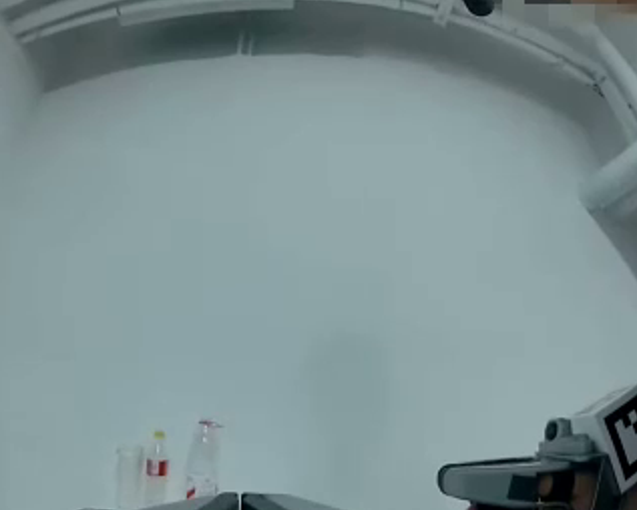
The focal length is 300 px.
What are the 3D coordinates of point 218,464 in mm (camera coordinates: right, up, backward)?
(-258, -573, -665)

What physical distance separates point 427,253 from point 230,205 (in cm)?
68.8

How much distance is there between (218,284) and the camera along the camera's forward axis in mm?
916

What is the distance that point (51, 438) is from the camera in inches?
23.36

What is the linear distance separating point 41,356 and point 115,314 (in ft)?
1.077

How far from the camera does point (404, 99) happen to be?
1.436 meters

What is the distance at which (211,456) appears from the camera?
66.7 cm

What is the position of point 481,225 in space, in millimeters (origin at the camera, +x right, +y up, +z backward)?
(612, 129, -1171)

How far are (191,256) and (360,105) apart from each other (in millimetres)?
979

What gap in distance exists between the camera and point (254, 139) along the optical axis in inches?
47.48

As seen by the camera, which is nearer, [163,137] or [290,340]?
[290,340]

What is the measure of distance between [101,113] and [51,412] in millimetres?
1364

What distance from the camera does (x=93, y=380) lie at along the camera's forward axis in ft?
2.337

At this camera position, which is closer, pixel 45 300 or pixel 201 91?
pixel 45 300

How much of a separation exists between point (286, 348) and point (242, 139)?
0.836 meters

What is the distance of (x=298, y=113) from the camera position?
130.0cm

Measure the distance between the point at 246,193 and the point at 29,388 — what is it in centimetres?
104.1

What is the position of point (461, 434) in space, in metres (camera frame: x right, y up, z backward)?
(0.467, -0.511, -0.818)

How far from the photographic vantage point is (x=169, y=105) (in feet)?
4.162

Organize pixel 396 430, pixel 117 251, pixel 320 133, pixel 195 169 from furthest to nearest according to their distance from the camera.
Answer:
pixel 320 133, pixel 195 169, pixel 117 251, pixel 396 430

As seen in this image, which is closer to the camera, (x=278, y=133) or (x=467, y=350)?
(x=467, y=350)

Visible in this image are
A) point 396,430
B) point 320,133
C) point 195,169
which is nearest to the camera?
point 396,430

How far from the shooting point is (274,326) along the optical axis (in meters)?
0.879
